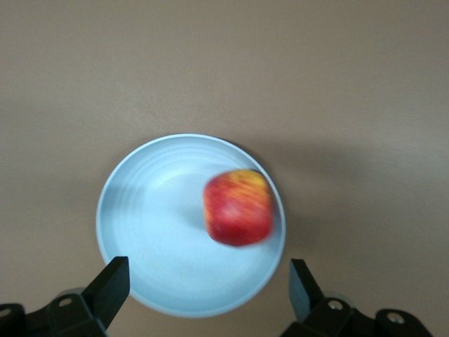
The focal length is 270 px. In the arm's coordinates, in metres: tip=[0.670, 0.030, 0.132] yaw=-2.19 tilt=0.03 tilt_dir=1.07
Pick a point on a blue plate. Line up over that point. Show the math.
Blue plate: pixel (186, 275)
Spot straight below the gripper: (218, 230)
Gap right in the image ≈ -0.041 m
Gap up in the image ≈ -0.068 m
Image right, in the arm's axes = (cos(yaw), sin(yaw)) = (cos(-2.19), sin(-2.19)) = (-0.580, -0.814)
Image up, in the arm's axes = (-sin(yaw), cos(yaw)) = (0.814, -0.580)
Move = gap right × image right + gap up × image up = -0.041 × (-0.580, -0.814) + (-0.068) × (0.814, -0.580) = (-0.032, 0.073) m
Target = tip + move = (0.670, 0.030) + (-0.032, 0.073) = (0.638, 0.103) m
Distance to move = √((-0.032)² + 0.073²) = 0.080 m
Lined up before moving (within 0.02 m)? 0.080 ≥ 0.02, so no
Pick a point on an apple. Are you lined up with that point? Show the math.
Apple: pixel (237, 201)
Spot straight below the gripper: (218, 230)
Gap right in the image ≈ 0.018 m
Gap up in the image ≈ 0.026 m
Image right, in the arm's axes = (cos(yaw), sin(yaw)) = (cos(-2.19), sin(-2.19)) = (-0.580, -0.814)
Image up, in the arm's axes = (-sin(yaw), cos(yaw)) = (0.814, -0.580)
Move = gap right × image right + gap up × image up = 0.018 × (-0.580, -0.814) + 0.026 × (0.814, -0.580) = (0.011, -0.030) m
Target = tip + move = (0.670, 0.030) + (0.011, -0.030) = (0.681, 0.000) m
Distance to move = √(0.011² + (-0.030)²) = 0.032 m
Lined up (within 0.02 m)? 0.032 ≥ 0.02, so no
